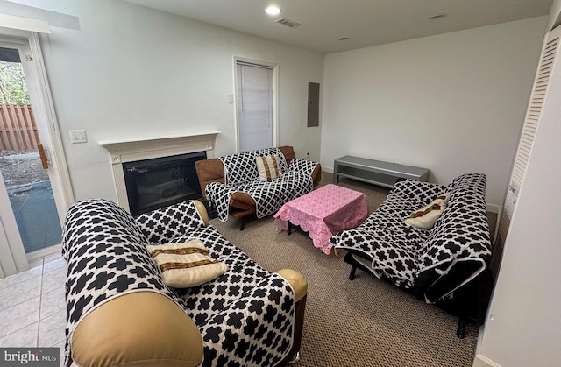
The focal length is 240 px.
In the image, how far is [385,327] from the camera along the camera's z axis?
1.65m

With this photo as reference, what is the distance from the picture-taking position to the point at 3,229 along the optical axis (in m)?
2.03

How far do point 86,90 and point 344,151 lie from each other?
4167mm

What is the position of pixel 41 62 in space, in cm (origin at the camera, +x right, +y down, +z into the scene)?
(-210, -107, 210)

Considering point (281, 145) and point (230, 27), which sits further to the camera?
point (281, 145)

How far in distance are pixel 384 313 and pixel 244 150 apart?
2998mm

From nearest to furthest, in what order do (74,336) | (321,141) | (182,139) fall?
(74,336), (182,139), (321,141)

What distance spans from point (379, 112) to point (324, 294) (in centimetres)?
352

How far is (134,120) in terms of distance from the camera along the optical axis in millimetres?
2750

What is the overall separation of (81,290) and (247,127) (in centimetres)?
337

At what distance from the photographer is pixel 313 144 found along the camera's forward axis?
5.18 meters

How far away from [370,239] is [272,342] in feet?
3.40

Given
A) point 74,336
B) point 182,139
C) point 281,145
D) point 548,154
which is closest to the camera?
point 74,336

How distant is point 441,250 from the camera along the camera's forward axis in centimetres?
142

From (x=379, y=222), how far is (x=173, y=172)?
264cm

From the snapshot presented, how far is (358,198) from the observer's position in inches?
110

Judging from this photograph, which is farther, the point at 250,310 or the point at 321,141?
the point at 321,141

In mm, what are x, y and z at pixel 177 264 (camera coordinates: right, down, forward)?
(-599, 474, 1389)

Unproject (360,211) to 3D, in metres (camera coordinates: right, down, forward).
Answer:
(0.94, 0.33, 2.79)

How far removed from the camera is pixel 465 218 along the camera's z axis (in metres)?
1.58

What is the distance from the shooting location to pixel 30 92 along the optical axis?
2158 millimetres

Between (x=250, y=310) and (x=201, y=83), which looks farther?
(x=201, y=83)

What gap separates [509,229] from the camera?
1146mm
